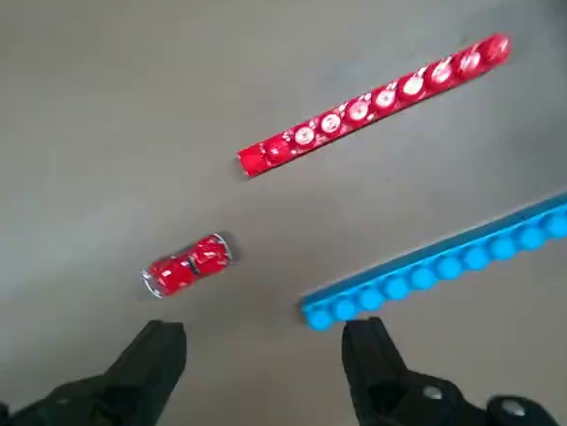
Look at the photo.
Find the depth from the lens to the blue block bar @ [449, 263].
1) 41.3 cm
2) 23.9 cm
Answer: 1)
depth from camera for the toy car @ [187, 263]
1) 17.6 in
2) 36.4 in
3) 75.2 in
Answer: 1)
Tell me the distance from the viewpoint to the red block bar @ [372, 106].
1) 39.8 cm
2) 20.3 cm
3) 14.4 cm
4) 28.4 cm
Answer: 1)
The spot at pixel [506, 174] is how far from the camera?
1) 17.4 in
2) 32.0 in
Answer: 1)
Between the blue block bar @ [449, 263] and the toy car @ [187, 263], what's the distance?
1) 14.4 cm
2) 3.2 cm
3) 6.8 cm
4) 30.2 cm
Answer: 4)
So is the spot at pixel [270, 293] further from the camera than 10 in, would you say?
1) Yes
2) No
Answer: 1)
